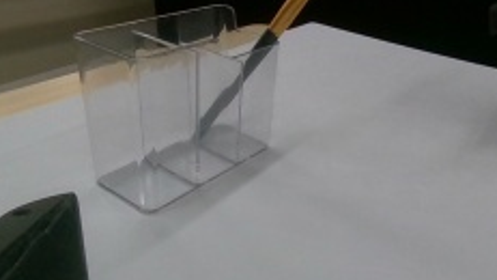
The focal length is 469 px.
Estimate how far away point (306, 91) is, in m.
0.482
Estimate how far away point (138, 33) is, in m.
0.286
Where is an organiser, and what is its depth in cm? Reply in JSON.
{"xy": [177, 104], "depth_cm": 27.2}
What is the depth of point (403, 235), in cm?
29.2
